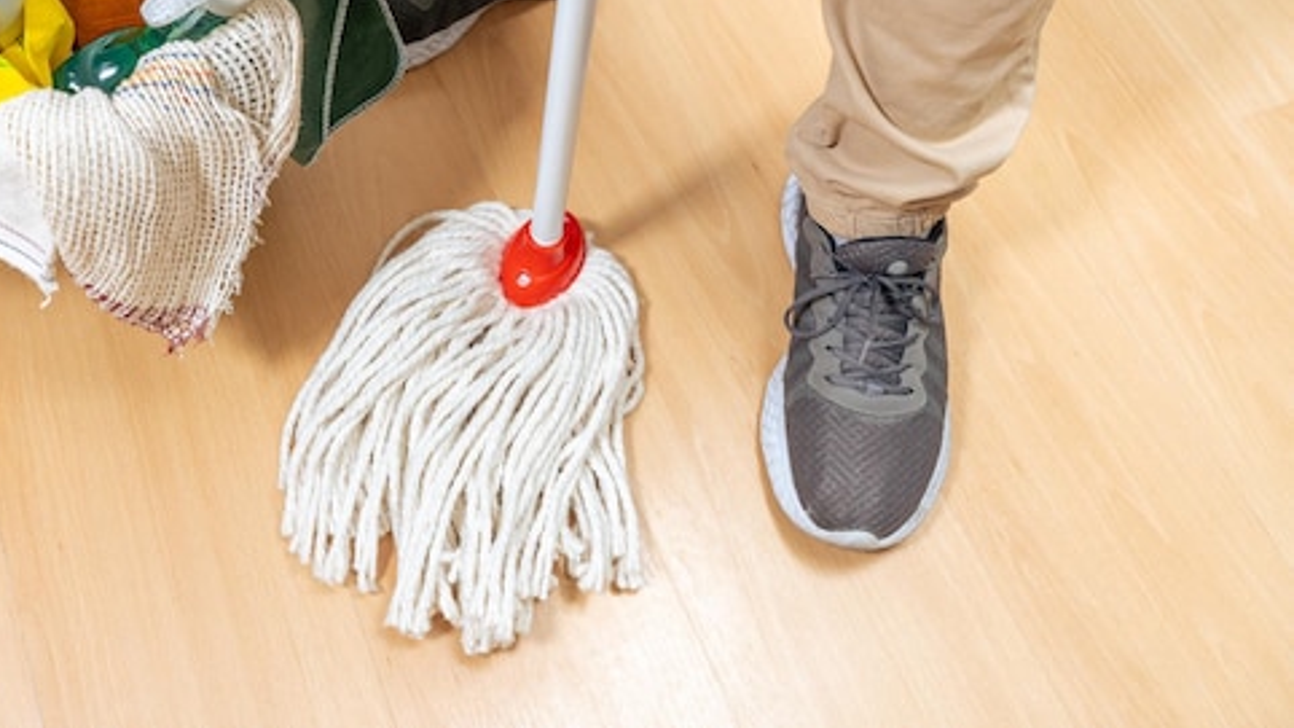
Q1. Depth estimate for the gray sneaker at pixel (x=860, y=385), please. Tell me briefly.
A1. About 142 centimetres.

Q2. I'd like to know the width of the gray sneaker at pixel (x=860, y=385). Tell me briefly.
A2. I'd put it at 11 centimetres.

